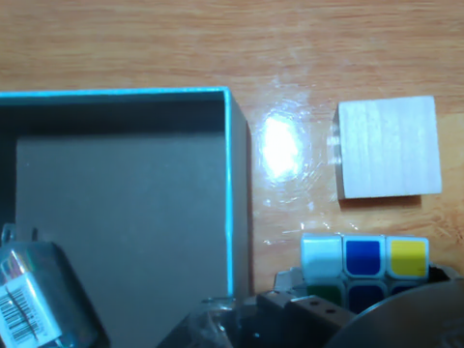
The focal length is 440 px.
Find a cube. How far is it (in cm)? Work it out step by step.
Location: (387, 150)
Edge pixels: (383, 100), (390, 195)
Size in the image = sqrt((390 - 383)^2 + (195 - 100)^2) = 95 px
Physical size ≈ 4.9 cm
Depth = focal length * physical size / size in the image = 440 * 4.9 / 95 = 22.7 cm
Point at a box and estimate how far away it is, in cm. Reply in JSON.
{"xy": [109, 167], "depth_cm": 27.1}
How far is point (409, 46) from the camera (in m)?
0.275
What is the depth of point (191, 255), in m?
0.267
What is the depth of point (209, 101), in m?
0.213
